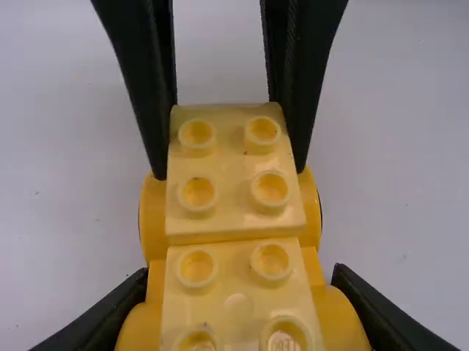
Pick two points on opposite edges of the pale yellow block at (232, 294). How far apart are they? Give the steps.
Actual span ≈ 3.2 cm
Opposite edges: (164, 294), (311, 294)
Span in pixels = 311 - 164 = 147 px
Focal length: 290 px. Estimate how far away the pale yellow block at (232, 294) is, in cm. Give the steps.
Depth = focal length × actual span / span in pixels = 290 × 3.2 / 147 = 6.3 cm
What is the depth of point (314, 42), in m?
0.067
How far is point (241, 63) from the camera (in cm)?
20.5
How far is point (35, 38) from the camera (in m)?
0.243
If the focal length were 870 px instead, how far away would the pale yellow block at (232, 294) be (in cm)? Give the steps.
Depth = focal length × actual span / span in pixels = 870 × 3.2 / 147 = 18.9 cm
